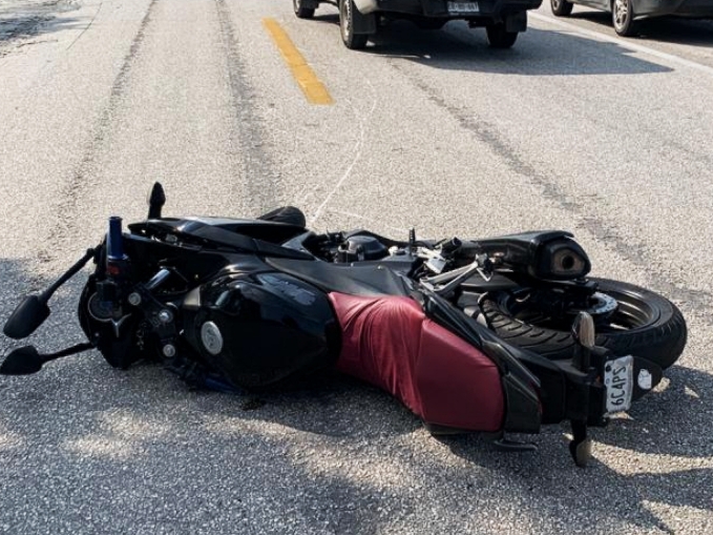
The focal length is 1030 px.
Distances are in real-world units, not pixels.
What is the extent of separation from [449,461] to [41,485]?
4.34 ft

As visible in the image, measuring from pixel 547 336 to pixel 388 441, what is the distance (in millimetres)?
658

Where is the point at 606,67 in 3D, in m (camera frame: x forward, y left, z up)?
(11.26, -2.75, 2.19)

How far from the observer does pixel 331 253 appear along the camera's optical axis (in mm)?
4163

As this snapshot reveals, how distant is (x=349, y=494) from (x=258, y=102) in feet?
21.8

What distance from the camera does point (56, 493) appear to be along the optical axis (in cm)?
330

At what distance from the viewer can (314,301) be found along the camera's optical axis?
370cm

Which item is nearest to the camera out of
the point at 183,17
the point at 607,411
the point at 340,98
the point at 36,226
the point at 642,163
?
the point at 607,411

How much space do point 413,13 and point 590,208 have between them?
6.11 meters

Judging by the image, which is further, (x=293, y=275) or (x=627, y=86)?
(x=627, y=86)

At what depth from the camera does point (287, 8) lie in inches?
675

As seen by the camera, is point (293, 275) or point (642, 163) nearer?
point (293, 275)

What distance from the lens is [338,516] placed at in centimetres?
315

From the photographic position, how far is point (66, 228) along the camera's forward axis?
596 centimetres

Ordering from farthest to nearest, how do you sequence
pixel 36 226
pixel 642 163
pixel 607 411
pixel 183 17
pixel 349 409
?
pixel 183 17, pixel 642 163, pixel 36 226, pixel 349 409, pixel 607 411

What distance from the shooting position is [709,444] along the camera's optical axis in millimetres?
3494

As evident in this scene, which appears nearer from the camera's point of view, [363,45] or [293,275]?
[293,275]

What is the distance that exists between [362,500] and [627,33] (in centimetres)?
1174

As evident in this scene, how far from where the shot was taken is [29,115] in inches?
358

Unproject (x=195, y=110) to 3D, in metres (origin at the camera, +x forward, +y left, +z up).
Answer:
(9.12, 1.41, 1.37)

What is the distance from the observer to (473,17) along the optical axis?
1168 cm

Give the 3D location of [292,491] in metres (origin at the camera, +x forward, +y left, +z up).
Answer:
(3.28, 0.20, -0.71)

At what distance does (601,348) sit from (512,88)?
23.9 feet
